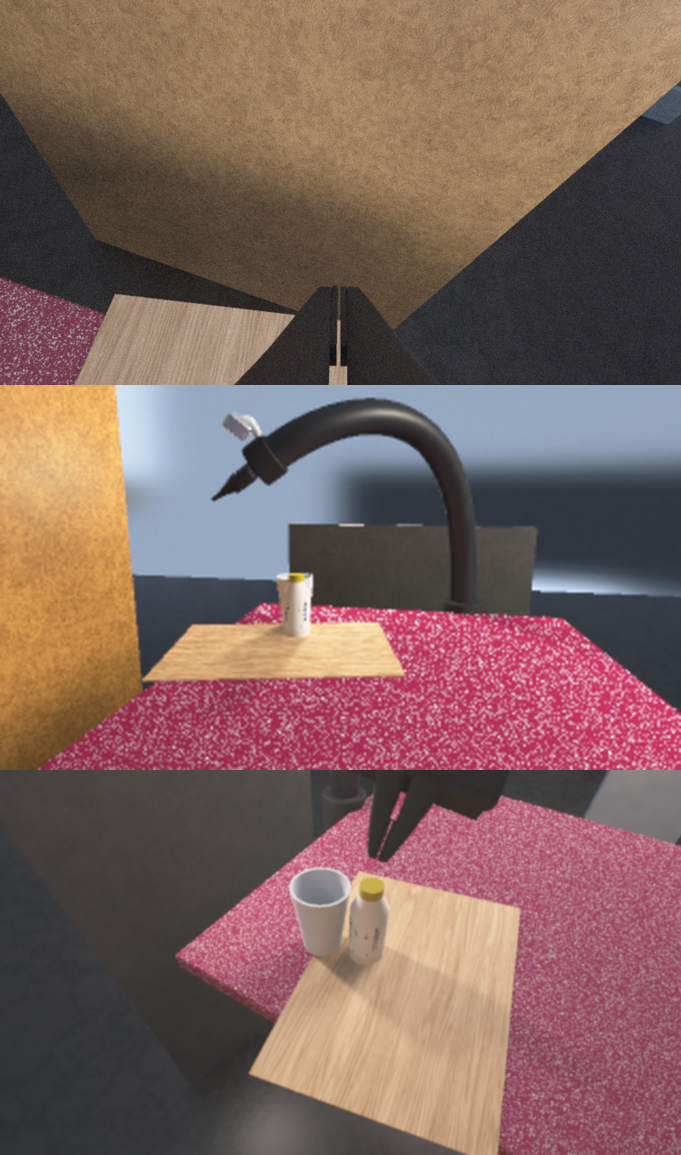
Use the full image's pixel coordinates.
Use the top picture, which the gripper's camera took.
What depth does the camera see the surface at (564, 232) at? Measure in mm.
Close to 1719mm.
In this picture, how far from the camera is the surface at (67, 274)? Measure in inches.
Approximately 44.0in.
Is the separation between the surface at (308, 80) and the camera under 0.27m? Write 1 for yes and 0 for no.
0
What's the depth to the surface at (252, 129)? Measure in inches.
Around 24.2in.
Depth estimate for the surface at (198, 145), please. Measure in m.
Depth: 0.685m.
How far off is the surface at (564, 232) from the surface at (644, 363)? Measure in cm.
58.9cm
